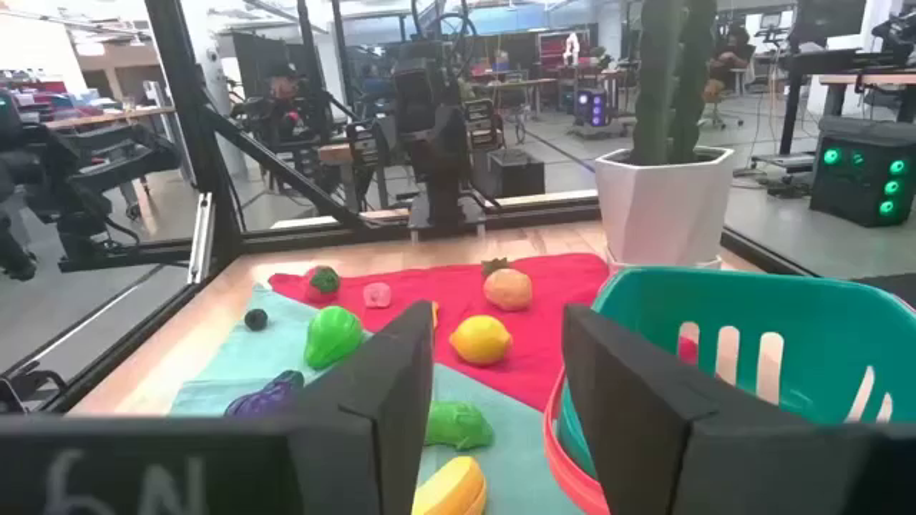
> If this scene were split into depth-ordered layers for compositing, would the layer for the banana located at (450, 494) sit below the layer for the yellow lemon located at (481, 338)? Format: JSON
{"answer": "no"}
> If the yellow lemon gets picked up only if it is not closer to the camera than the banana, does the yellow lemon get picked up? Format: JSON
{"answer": "yes"}
